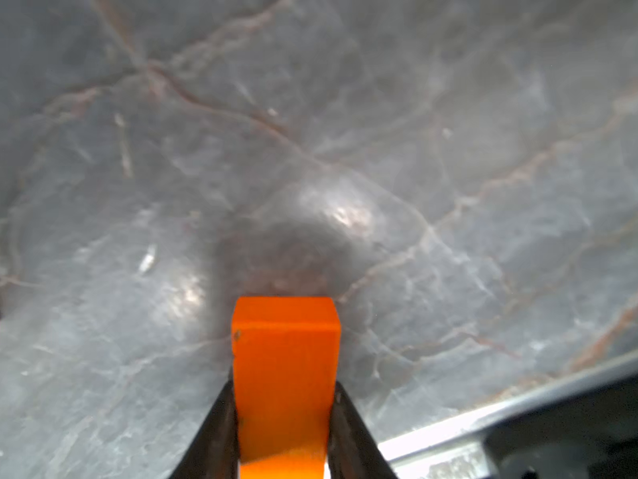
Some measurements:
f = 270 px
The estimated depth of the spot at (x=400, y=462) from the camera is 12 cm.
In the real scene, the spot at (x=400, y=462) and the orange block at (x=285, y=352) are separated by 9 cm, point to point.
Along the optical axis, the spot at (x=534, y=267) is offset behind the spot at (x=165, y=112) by 3 cm.
